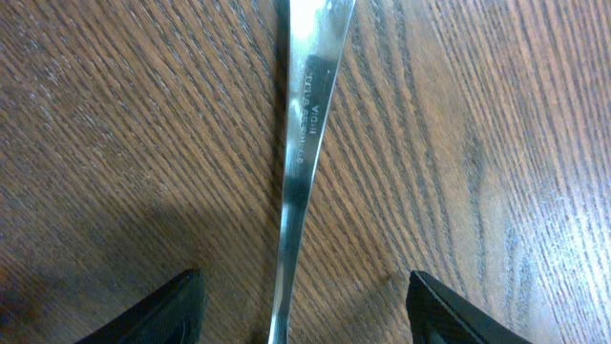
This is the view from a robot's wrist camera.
Query: What distance separates the spot at pixel x=485, y=191 from the spot at pixel x=568, y=169? I need it in millimetres.
Result: 27 millimetres
Query: How far are the spot at pixel x=352, y=246 and the spot at pixel x=38, y=203 from each other? I need it in millimetres.
Result: 92 millimetres
Query: Looking at this photo, what's the depth of the spot at pixel x=527, y=113? I need it in millimetres.
Result: 89 millimetres
Query: What distance is the spot at pixel x=389, y=209 from the camera at? I need it in millimetres.
Result: 95 millimetres
Query: Guess how far the spot at pixel x=125, y=90 is from the lens. I need it in millimetres.
Result: 79 millimetres
Query: Determine whether the spot at pixel x=38, y=203 is positioned at a distance of less than 36 millimetres from the camera. Write 1 for yes and 0 for no.
Result: 0
